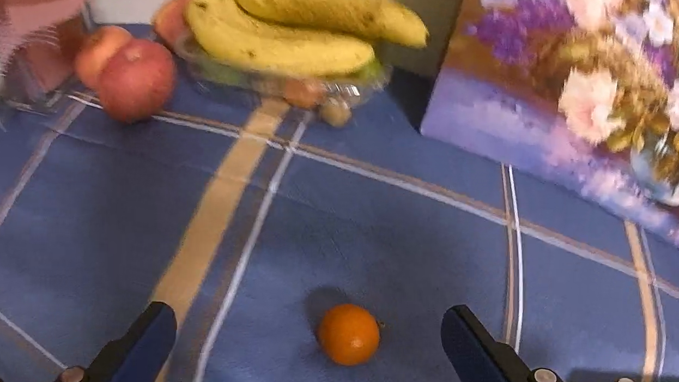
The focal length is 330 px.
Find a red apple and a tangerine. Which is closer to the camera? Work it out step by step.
Red apple: at (135, 84), depth ~ 24.0 cm
Tangerine: at (347, 329), depth ~ 16.7 cm
Compare the depths: 16.7 < 24.0
Closer to the camera: tangerine
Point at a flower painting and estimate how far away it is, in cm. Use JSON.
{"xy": [544, 69], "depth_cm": 20.7}
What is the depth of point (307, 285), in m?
0.206
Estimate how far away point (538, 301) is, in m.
0.205
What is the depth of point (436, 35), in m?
0.298
